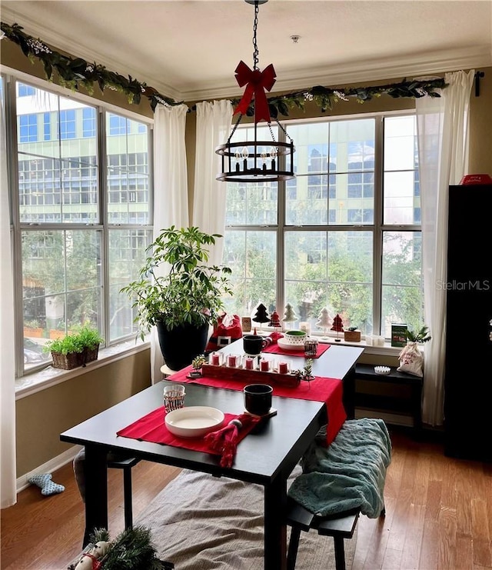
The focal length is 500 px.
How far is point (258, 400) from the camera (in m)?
1.91
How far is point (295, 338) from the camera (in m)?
2.96
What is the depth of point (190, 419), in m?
1.88
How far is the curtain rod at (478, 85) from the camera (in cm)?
351.4
